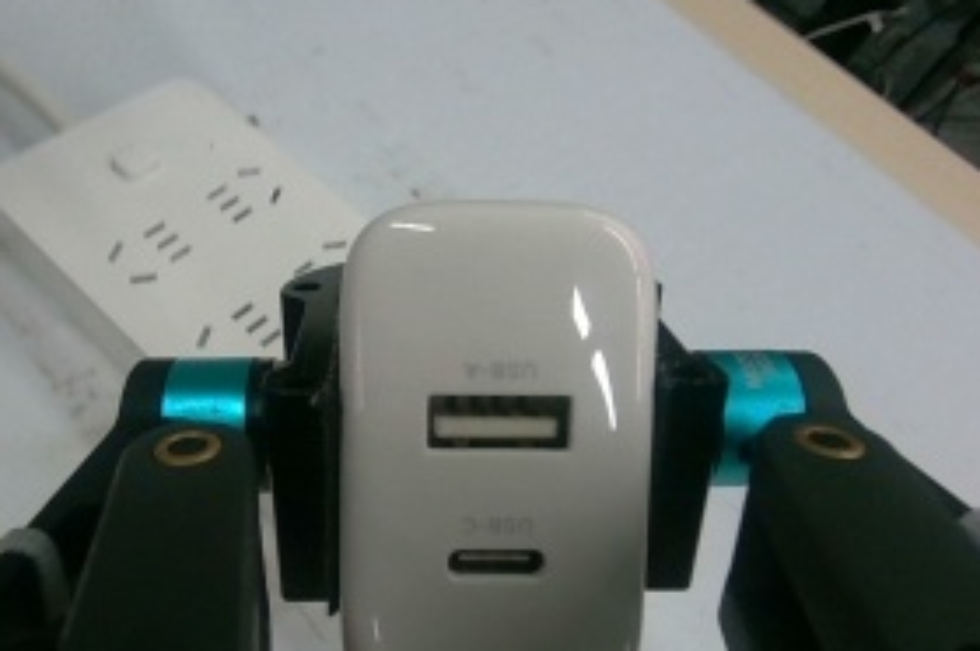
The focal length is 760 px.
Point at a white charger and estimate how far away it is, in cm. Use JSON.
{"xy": [491, 456], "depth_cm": 7.8}
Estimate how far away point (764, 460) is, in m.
0.073
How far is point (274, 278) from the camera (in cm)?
23.9
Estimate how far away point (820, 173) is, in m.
0.352
